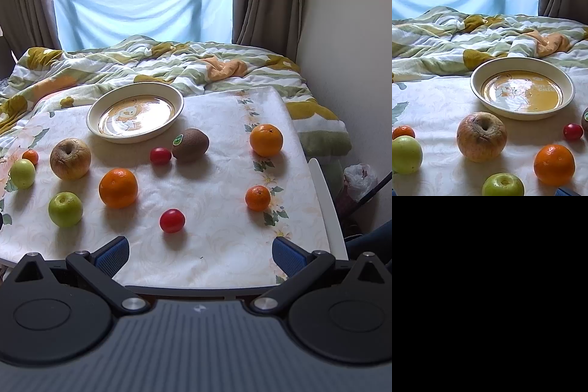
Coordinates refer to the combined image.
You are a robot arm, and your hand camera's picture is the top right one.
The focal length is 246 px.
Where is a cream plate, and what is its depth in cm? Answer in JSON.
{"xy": [522, 92], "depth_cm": 46.3}
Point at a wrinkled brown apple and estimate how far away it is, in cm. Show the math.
Pixel: (481, 136)
Opposite edges: (456, 137), (507, 137)
Size in pixels = 507 - 456 = 51 px
Actual size ≈ 6.8 cm
Distance = focal length × actual size / size in pixels = 246 × 6.8 / 51 = 32.8 cm
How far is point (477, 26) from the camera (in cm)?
119.0
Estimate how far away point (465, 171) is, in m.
0.343
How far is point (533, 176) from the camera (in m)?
0.332
